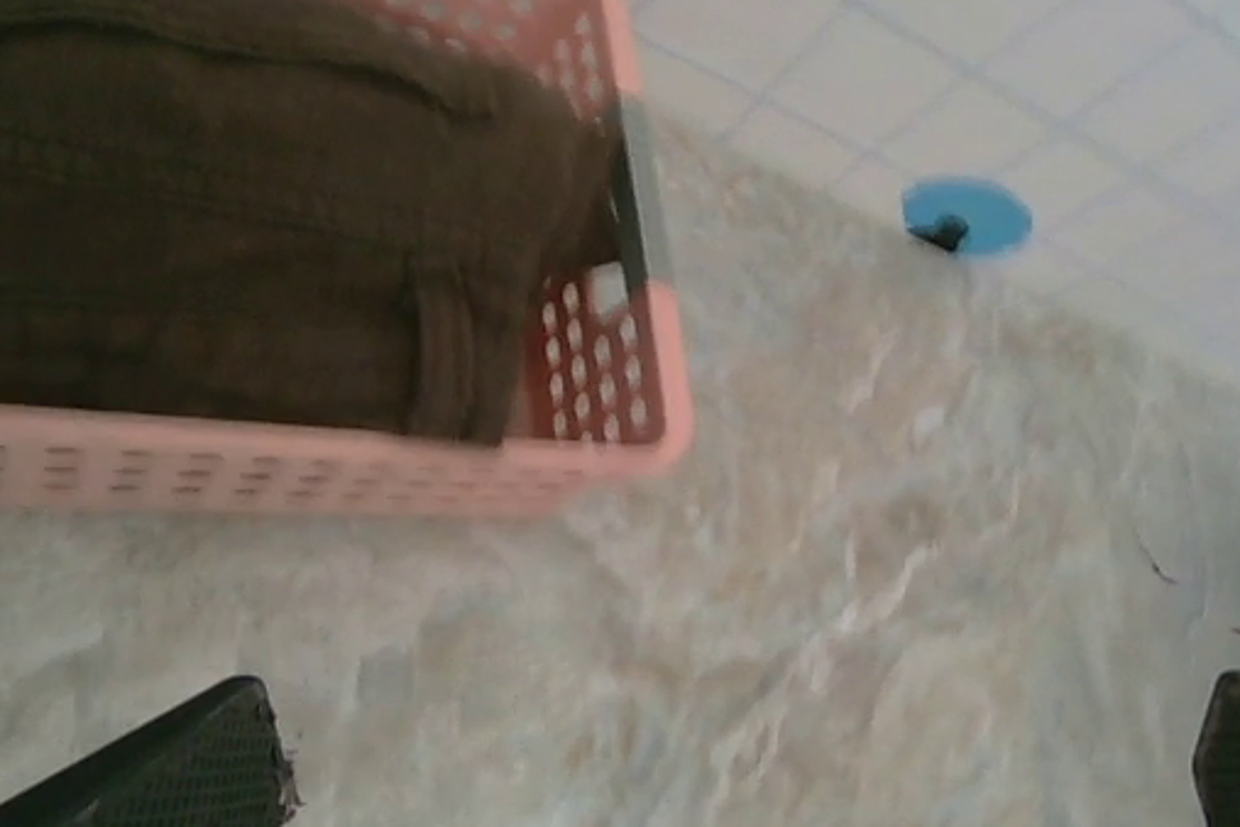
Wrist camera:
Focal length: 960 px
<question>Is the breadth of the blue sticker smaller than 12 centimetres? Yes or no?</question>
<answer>yes</answer>
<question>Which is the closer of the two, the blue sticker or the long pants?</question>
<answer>the long pants</answer>
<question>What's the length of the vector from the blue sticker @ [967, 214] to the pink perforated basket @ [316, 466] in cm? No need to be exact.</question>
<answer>around 42 centimetres</answer>
